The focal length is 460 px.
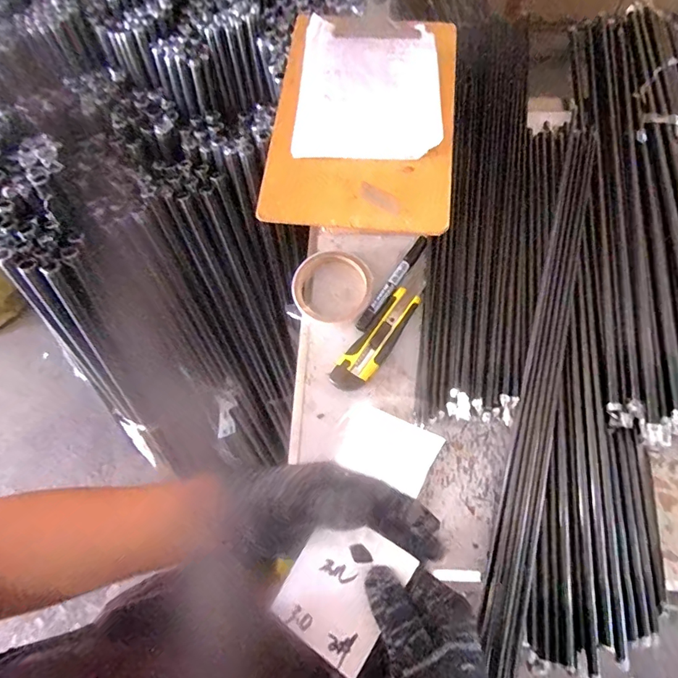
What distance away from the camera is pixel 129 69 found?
28.87 inches

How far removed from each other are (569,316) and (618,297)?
5.9 cm

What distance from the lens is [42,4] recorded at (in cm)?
70.0

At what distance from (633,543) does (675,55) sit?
0.60 meters

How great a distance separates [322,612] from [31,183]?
692 mm

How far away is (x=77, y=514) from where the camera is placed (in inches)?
14.51

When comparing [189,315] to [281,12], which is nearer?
[281,12]

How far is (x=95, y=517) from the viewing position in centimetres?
37.2

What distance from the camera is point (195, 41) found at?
2.271 feet

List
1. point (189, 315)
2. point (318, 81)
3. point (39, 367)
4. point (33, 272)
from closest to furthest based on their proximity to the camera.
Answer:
point (318, 81)
point (33, 272)
point (189, 315)
point (39, 367)

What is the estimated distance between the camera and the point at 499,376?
467 millimetres

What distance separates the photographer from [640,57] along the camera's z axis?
0.56 meters

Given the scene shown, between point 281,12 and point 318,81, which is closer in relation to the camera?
point 318,81

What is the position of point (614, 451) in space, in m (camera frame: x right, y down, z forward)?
(0.279, 0.112, 0.447)

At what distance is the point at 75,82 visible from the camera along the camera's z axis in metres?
0.73

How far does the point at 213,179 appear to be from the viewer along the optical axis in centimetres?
71.7

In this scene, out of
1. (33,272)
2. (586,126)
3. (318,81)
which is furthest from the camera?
(33,272)

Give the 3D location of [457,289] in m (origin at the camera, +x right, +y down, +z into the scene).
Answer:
(0.139, -0.058, 0.521)

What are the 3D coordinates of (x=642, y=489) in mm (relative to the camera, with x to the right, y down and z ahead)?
(303, 150, 440)

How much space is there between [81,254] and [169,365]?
11.22 inches

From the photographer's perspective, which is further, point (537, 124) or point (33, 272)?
point (33, 272)

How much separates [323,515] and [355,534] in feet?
0.12

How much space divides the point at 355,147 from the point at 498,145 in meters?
0.22
